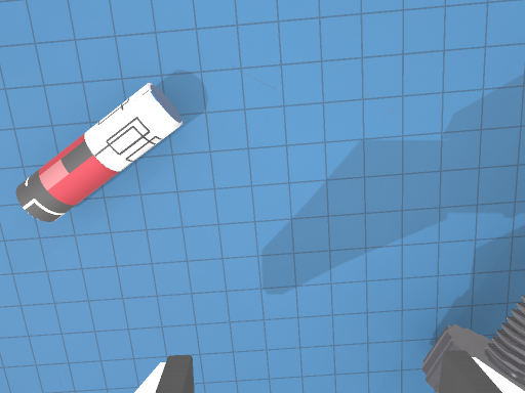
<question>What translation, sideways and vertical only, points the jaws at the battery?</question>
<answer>It needs 6 cm to the left and 5 cm up.</answer>
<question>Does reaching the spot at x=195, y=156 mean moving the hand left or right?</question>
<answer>Should be left.</answer>
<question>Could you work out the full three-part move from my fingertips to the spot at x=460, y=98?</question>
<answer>5 cm to the right, 7 cm up and 3 cm forward in the gripper frame.</answer>
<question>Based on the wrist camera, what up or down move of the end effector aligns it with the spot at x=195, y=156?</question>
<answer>A correction of 5 cm up.</answer>
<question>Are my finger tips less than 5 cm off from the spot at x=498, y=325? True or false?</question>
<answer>false</answer>
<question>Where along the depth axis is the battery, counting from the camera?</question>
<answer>Depth: 10 cm.</answer>
